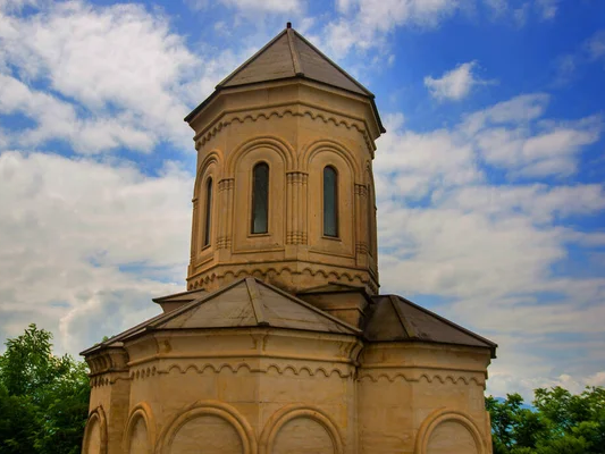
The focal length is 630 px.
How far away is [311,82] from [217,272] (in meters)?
5.55

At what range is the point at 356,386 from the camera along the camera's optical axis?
44.5 ft

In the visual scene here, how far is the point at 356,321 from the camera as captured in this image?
46.9ft

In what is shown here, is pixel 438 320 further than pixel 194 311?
Yes

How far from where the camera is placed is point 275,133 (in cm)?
1642

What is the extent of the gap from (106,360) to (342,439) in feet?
21.1

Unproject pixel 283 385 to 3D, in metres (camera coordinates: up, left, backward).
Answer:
(-2.99, 0.36, -11.86)

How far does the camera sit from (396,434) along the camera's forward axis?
13.2 m

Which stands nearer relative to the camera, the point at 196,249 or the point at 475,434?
the point at 475,434

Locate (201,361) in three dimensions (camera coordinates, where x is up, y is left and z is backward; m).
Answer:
(-2.55, 1.92, -11.91)

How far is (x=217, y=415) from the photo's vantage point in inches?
455

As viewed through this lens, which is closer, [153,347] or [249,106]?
[153,347]

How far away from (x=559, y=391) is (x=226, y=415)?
79.7 feet

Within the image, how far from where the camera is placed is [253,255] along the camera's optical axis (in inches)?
615

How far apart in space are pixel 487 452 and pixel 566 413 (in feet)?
59.5

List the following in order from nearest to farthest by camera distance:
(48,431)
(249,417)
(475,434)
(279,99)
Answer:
1. (249,417)
2. (475,434)
3. (279,99)
4. (48,431)

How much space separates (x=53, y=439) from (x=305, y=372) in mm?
20227

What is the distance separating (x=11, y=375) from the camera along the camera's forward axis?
39.2 m

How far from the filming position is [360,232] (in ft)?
54.6

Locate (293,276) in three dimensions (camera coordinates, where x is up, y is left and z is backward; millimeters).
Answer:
(-1190, 220, -15170)

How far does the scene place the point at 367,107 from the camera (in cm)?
1763

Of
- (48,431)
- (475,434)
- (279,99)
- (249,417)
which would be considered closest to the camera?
(249,417)

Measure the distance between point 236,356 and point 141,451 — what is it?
2.80 meters
